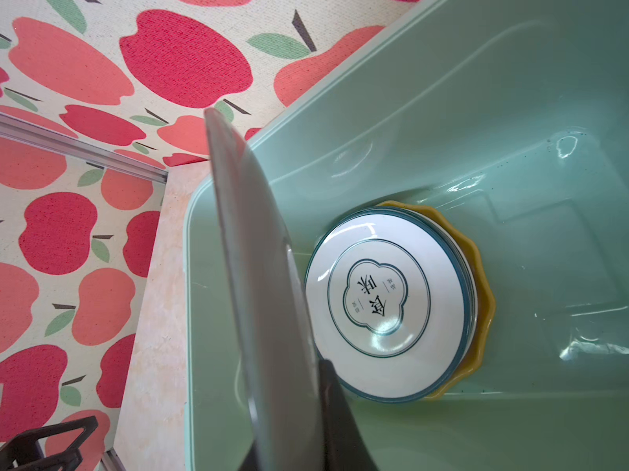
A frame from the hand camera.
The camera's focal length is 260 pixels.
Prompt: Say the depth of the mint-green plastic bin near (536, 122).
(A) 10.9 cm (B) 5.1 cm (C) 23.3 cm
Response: (C)

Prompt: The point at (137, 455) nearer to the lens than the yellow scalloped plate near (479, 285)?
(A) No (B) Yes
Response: (A)

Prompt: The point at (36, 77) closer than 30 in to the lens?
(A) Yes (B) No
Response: (A)

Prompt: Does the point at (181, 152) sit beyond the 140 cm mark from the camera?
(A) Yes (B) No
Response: (B)

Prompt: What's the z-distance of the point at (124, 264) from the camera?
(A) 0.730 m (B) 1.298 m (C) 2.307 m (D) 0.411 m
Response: (A)

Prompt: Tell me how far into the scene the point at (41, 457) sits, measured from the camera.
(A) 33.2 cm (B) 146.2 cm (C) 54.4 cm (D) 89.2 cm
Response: (A)

